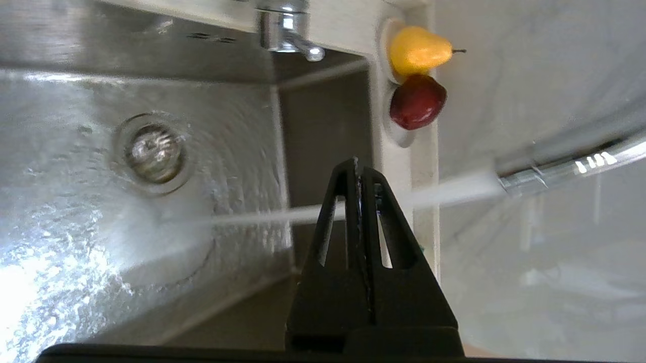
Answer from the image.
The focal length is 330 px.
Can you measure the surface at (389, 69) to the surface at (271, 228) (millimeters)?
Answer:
Roughly 352 mm in a straight line.
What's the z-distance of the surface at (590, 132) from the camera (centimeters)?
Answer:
It's roughly 45.9 cm from the lens.
